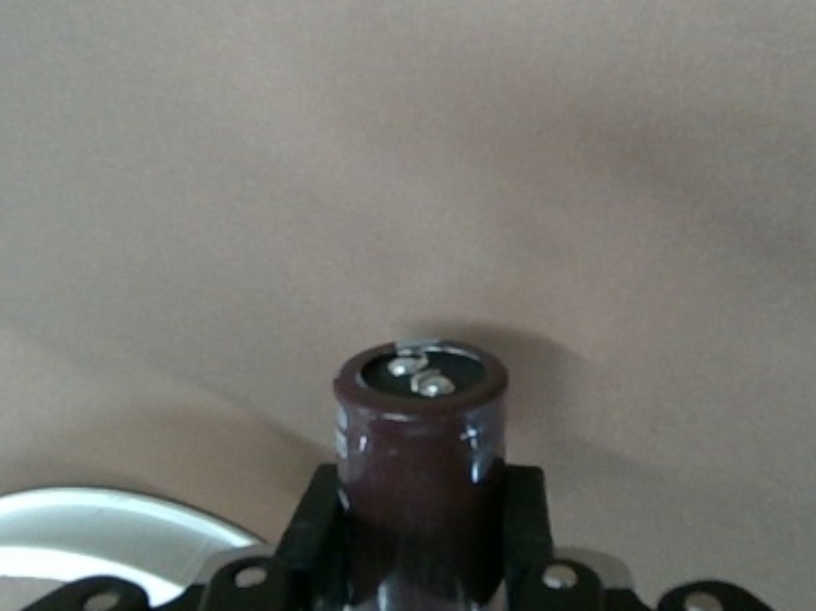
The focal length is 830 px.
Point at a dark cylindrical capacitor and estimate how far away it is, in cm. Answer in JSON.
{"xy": [420, 403], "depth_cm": 13.1}
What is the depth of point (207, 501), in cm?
19.6
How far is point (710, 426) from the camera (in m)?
0.169
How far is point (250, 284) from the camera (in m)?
0.177
